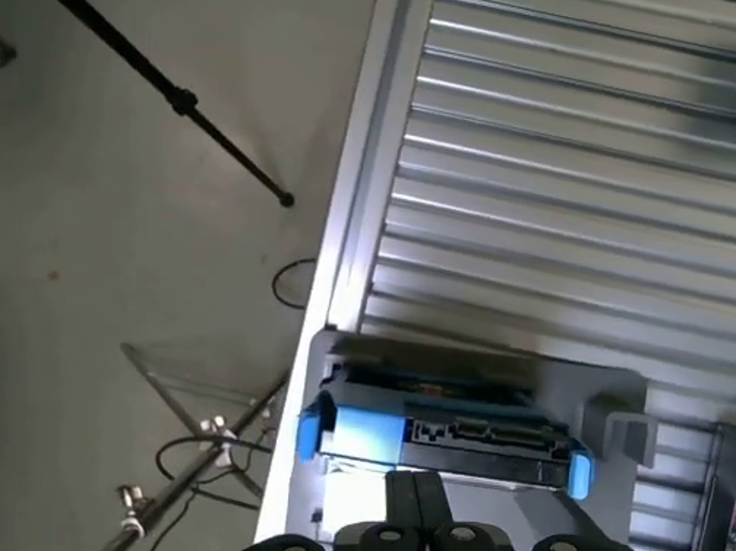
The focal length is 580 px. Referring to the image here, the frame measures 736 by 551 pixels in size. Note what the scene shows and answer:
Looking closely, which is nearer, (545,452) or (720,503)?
(545,452)

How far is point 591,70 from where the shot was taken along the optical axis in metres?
0.374

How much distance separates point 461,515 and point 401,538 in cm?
28.5

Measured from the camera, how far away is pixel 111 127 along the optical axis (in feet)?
4.113

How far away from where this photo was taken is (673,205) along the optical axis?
0.370 m

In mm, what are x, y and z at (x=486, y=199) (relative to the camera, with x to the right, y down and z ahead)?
(77, -50, 376)

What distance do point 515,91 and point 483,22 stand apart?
51mm

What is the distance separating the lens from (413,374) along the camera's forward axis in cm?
34.5

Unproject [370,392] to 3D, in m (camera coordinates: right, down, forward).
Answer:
(0.001, 0.051, 0.251)

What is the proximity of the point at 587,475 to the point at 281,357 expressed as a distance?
104.0 centimetres

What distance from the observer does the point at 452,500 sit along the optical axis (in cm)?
36.6

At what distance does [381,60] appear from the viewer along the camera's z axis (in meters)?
0.379

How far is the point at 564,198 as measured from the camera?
1.225 feet

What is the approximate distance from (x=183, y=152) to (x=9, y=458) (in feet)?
2.501

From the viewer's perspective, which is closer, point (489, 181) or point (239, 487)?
point (489, 181)

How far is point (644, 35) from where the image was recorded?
0.373 m

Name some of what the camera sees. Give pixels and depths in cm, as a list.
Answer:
- grey holder [602,402]: 35.3 cm
- ribbed table [606,133]: 37.3 cm
- tripod leg [122,51]: 66.3 cm
- disk [447,430]: 22.1 cm

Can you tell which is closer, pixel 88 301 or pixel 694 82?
pixel 694 82
